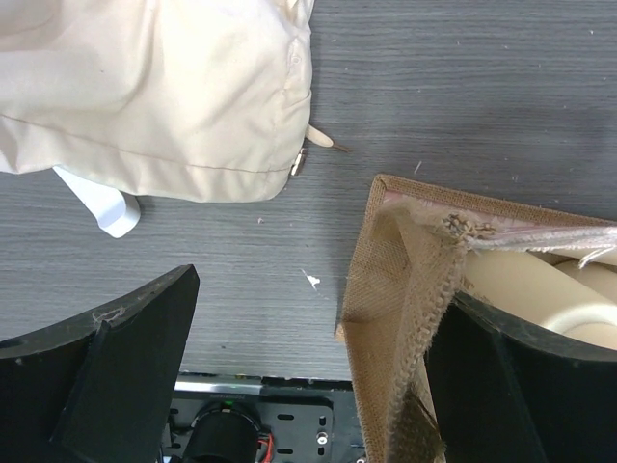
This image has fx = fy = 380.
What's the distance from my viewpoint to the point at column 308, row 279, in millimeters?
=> The point at column 308, row 279 sits about 331 millimeters away.
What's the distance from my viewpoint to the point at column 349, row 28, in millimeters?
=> The point at column 349, row 28 sits about 278 millimeters away.
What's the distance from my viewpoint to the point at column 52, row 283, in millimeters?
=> The point at column 52, row 283 sits about 341 millimeters away.
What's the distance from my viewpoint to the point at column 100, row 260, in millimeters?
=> The point at column 100, row 260 sits about 334 millimeters away.
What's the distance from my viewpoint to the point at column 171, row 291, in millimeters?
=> The point at column 171, row 291 sits about 119 millimeters away.
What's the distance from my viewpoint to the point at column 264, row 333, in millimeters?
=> The point at column 264, row 333 sits about 346 millimeters away.
